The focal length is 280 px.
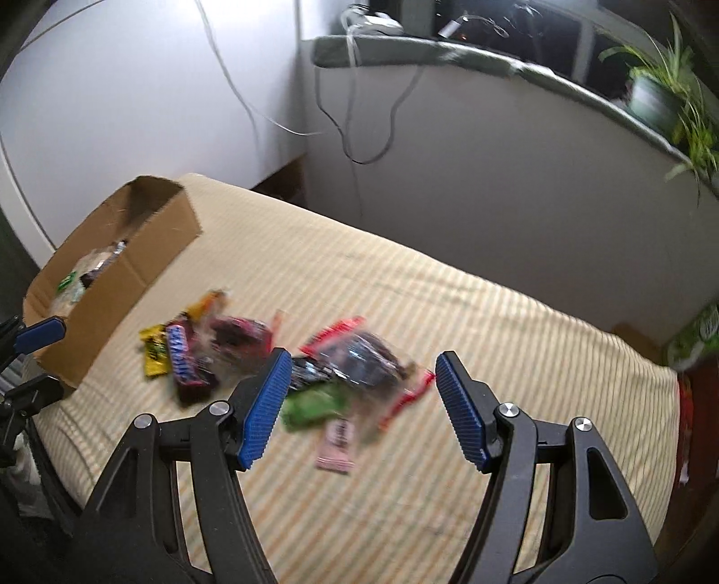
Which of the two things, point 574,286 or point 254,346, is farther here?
point 574,286

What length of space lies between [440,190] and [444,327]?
43.1 cm

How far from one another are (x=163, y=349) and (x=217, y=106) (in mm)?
454

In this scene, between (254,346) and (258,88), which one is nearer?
(254,346)

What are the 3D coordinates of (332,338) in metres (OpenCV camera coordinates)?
(-0.020, 0.037, 0.190)

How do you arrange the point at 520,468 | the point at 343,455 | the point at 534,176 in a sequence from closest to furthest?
1. the point at 520,468
2. the point at 343,455
3. the point at 534,176

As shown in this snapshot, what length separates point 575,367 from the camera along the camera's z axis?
0.180 meters

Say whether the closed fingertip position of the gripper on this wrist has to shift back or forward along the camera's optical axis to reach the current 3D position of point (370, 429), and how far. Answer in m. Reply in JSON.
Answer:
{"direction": "forward", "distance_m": 0.039}

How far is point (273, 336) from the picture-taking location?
21.2 centimetres

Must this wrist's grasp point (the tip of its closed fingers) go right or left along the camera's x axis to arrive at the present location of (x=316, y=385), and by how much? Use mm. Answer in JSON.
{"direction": "left", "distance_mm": 32}

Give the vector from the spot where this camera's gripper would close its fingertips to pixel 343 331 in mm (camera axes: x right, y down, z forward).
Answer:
(-14, -3, 65)

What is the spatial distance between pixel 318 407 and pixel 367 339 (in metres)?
0.058

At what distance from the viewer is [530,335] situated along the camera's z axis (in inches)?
8.02

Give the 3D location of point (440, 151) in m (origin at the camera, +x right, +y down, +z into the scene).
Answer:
(0.158, -0.266, 0.496)

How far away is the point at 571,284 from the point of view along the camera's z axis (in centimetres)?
51.1

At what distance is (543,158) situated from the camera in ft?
1.266

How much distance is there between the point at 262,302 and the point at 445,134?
45.7 cm

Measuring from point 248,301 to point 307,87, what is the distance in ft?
1.834

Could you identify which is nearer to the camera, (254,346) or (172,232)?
(254,346)

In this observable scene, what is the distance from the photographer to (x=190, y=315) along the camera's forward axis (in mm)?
198

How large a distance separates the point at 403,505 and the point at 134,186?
1.604ft

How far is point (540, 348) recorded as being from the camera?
0.196 m

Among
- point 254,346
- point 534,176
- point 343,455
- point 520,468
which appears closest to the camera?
point 520,468

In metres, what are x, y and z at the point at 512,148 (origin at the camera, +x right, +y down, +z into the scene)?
(0.277, -0.248, 0.410)

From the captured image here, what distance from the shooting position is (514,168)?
43.4 centimetres

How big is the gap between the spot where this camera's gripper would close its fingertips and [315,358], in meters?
0.066

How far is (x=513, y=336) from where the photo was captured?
8.07 inches
